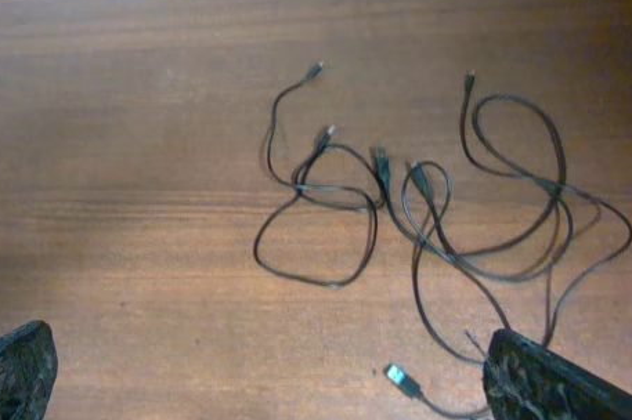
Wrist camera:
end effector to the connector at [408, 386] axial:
8.8 in
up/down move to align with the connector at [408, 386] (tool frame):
Down by 10.6 in
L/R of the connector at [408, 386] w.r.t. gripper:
Right
